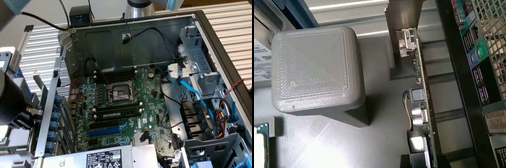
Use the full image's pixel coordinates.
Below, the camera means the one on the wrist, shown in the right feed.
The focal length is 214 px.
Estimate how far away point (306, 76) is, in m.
0.072
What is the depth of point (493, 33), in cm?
16.5
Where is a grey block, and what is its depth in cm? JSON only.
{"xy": [315, 67], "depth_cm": 7.3}
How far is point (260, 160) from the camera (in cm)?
17.8
